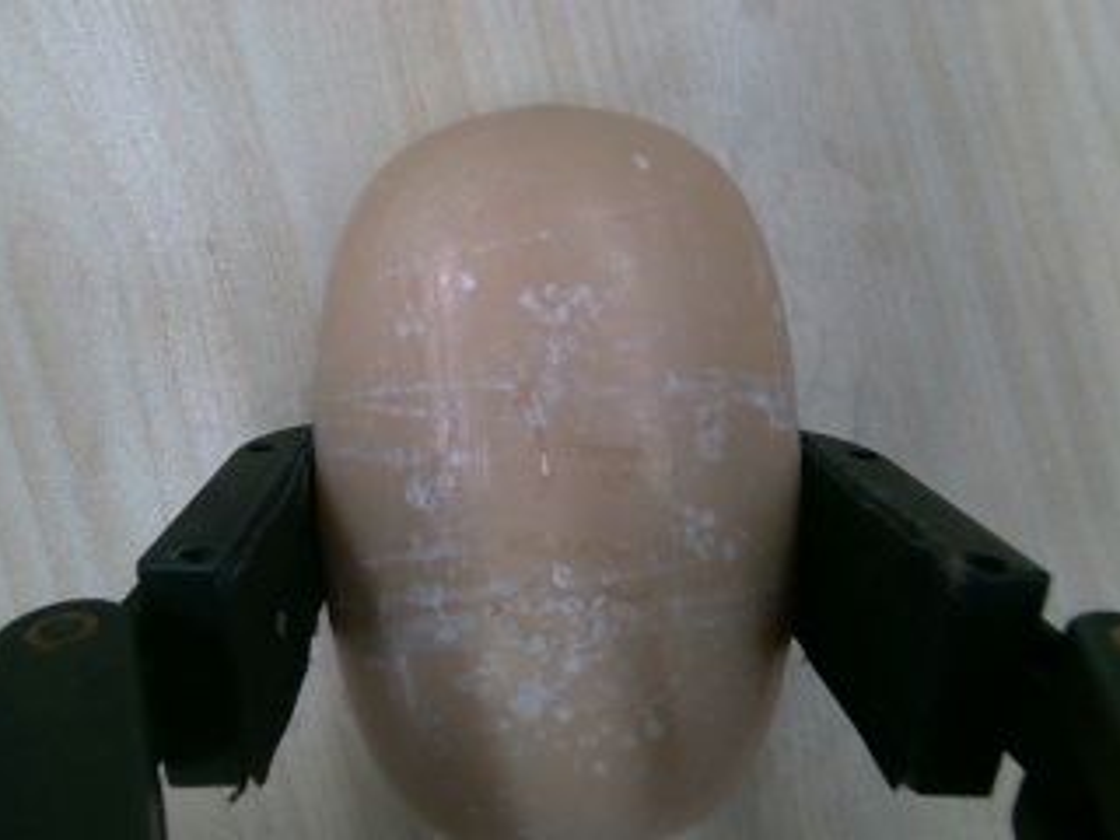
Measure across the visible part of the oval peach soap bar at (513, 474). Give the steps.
Real size ≈ 4.9 cm
Edges: (320, 474), (796, 474)
Size in pixels = 796 - 320 = 476 px
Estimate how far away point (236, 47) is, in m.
0.103
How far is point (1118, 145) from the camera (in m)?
0.106
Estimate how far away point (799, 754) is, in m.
0.114
